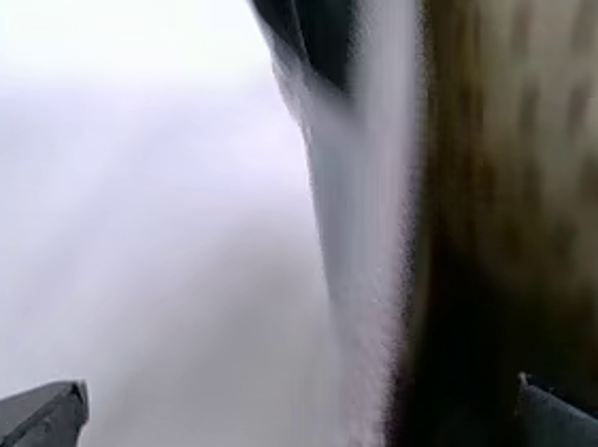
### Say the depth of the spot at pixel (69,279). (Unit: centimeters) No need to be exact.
20 centimeters

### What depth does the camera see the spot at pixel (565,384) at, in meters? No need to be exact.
0.10 meters

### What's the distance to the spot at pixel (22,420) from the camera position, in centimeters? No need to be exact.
8 centimeters

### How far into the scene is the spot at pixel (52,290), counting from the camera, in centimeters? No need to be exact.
20 centimeters

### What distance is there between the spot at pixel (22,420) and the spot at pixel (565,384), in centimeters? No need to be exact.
6 centimeters

